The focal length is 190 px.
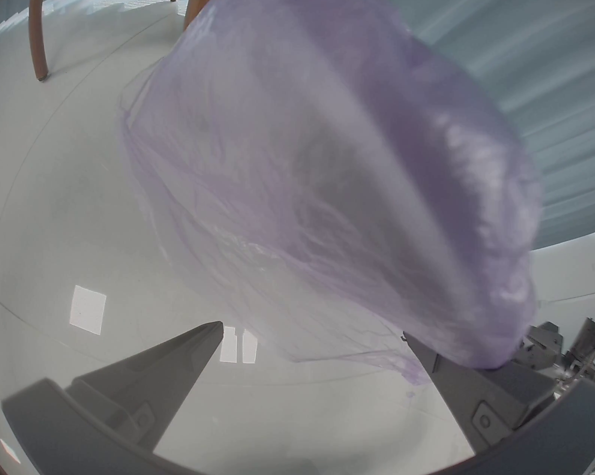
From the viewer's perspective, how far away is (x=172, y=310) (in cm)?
17.5

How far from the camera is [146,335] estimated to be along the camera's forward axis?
163mm

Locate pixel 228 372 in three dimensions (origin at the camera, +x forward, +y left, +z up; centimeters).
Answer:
(19.2, 8.0, -15.6)

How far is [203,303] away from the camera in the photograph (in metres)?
0.18

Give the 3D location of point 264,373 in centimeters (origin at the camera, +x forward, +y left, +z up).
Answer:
(20.5, 4.1, -16.2)

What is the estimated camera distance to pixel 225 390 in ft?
0.62

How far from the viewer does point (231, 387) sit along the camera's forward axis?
191 mm

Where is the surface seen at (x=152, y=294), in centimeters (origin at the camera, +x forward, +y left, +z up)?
(16.8, 14.8, -5.9)

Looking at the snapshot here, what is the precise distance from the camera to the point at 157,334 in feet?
0.55

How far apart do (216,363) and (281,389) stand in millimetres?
90

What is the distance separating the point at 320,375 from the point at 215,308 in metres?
0.17

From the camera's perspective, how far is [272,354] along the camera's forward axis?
0.21 metres

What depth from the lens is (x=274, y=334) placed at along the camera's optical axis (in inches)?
9.16

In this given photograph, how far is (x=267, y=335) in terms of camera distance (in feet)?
0.74

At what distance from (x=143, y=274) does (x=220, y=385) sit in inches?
5.95
